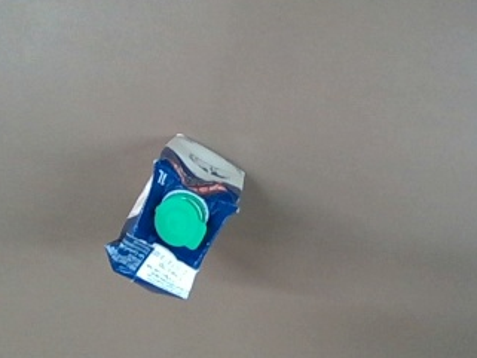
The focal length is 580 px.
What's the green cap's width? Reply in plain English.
1.3 inches

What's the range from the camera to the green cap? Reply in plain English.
The camera is 13.9 inches from the green cap.

